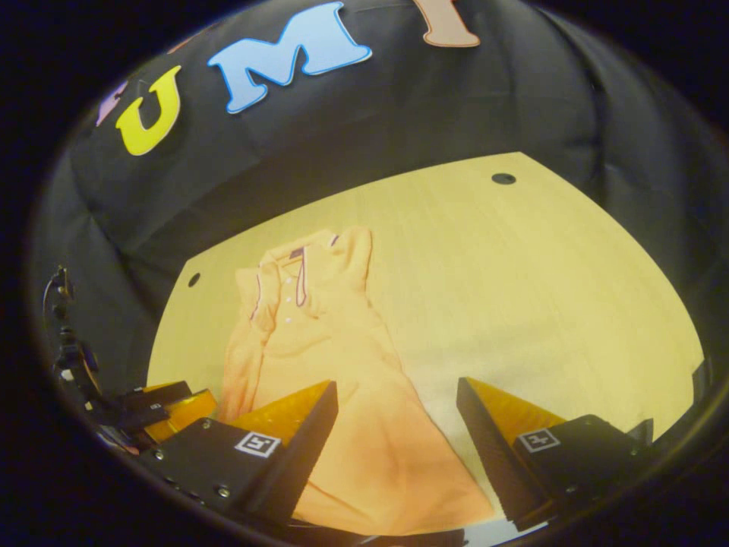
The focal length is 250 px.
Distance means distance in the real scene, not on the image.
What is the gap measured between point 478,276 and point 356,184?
0.459 metres

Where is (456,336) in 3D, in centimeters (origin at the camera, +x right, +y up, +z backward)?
(10.3, -8.2, -25.4)

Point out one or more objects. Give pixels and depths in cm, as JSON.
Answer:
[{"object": "table", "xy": [553, 289], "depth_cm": 23.8}, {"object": "shirt", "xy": [354, 360], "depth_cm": 27.0}]

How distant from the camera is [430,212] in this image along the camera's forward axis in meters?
0.445

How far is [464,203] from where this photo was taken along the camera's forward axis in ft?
1.418

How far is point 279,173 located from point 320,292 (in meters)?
0.411

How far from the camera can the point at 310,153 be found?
52.8cm

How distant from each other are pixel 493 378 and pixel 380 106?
62.9 cm

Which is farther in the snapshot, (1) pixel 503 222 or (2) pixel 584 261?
(1) pixel 503 222

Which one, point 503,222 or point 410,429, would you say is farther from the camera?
point 503,222

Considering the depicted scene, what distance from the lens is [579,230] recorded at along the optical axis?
0.277 meters

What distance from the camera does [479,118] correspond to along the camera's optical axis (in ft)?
1.507

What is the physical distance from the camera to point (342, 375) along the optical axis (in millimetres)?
261

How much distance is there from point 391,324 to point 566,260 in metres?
0.272

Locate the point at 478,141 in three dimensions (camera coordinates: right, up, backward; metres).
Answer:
(0.293, 0.413, -0.517)

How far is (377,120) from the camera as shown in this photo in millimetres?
475

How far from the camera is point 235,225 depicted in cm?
66.9

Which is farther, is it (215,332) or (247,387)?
(215,332)
